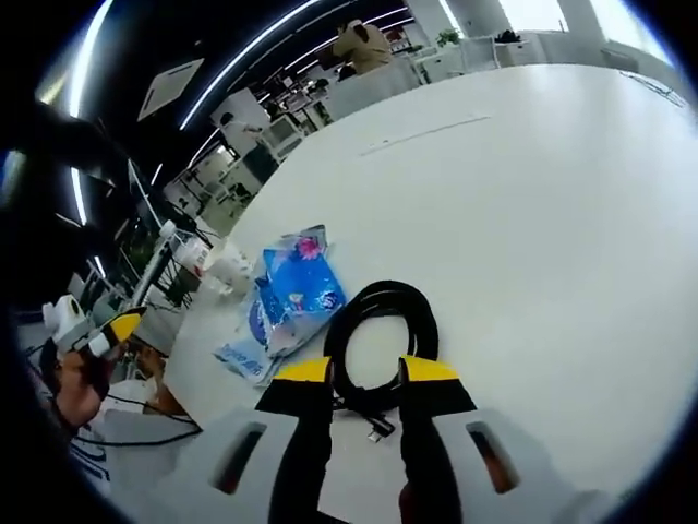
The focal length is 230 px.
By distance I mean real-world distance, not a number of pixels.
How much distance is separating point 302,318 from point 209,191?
17.640ft

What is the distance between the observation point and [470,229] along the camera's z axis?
0.211m

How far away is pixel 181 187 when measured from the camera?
397.8 cm

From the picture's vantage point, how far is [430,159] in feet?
1.089

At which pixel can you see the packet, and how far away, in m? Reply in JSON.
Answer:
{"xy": [295, 294], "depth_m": 0.228}

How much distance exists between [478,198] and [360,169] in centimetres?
26.0

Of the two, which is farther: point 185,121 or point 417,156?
point 185,121

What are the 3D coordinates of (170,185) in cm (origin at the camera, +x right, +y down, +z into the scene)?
(-438.6, -163.1, 382.0)

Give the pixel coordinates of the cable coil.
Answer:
(381, 334)

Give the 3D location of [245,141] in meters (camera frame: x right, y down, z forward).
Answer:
(-1.866, -1.864, 3.112)

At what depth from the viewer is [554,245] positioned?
14.9 cm

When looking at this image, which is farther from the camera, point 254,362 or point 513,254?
point 254,362

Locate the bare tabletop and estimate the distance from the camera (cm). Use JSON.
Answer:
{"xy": [545, 218], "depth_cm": 16.8}

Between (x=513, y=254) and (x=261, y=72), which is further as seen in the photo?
(x=261, y=72)

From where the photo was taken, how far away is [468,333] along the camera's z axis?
0.497 feet

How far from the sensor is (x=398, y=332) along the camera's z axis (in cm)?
18.3

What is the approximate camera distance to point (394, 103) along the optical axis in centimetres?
72.9

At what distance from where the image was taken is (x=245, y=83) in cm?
363.7

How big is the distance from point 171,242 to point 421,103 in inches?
29.04

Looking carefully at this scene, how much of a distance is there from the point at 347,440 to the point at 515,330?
150mm
